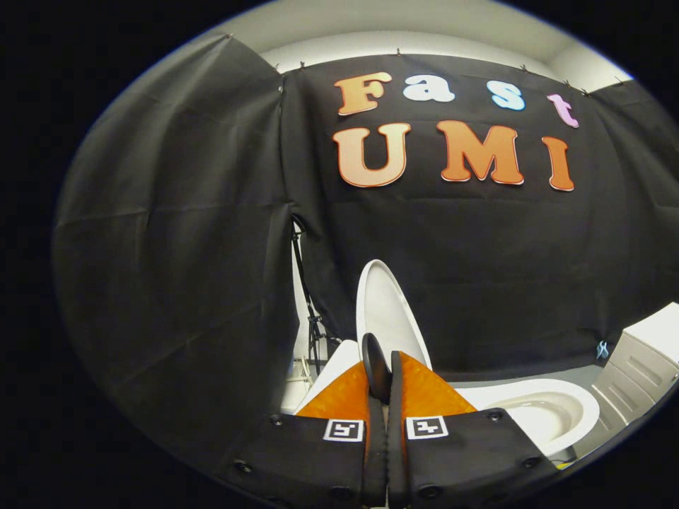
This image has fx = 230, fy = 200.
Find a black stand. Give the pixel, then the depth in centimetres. <308, 311>, 125 cm
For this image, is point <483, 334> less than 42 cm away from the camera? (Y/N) N
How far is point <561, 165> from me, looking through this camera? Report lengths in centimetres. 64 cm
